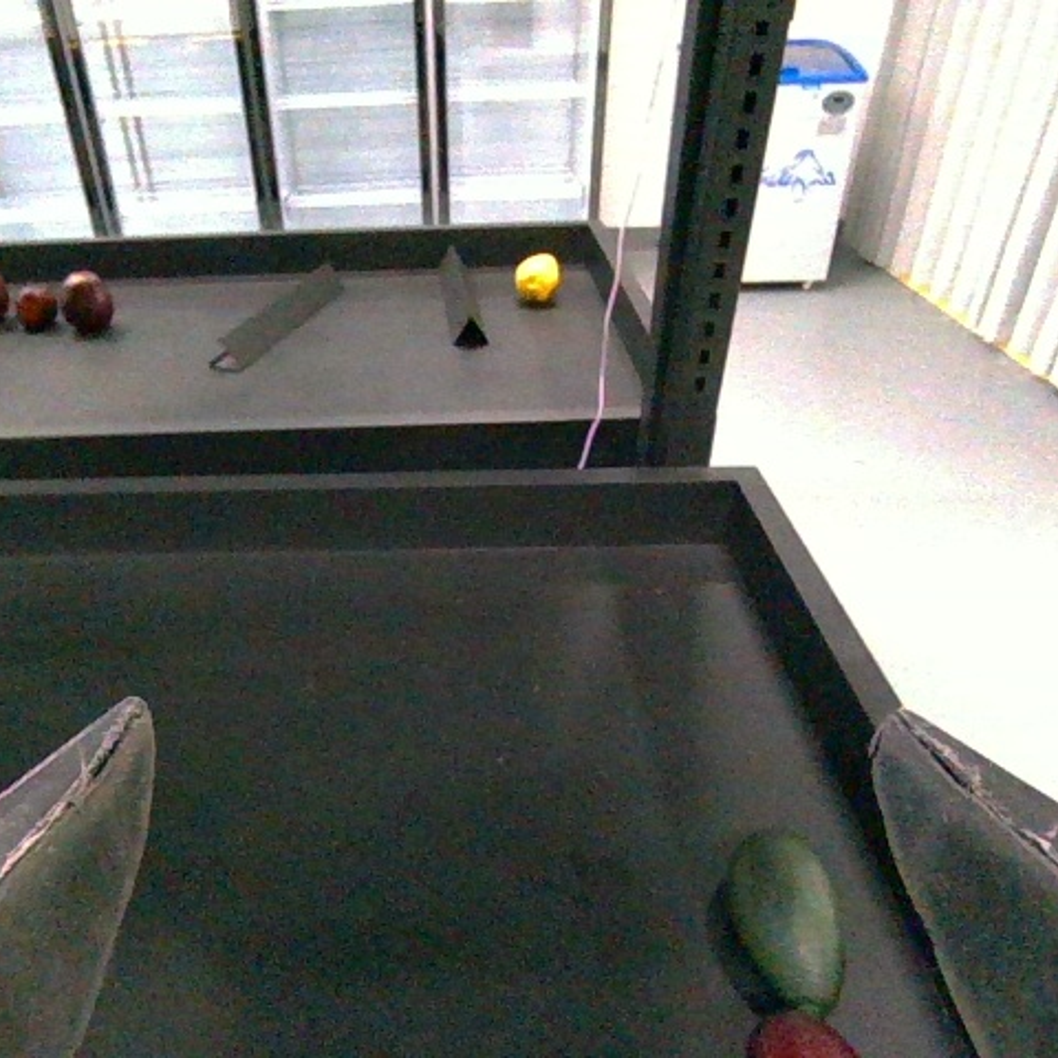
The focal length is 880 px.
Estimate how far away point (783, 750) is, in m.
0.608
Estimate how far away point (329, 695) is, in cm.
66.5
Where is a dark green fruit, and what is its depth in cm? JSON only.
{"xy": [785, 922], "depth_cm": 45.7}
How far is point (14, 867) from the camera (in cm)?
7.2
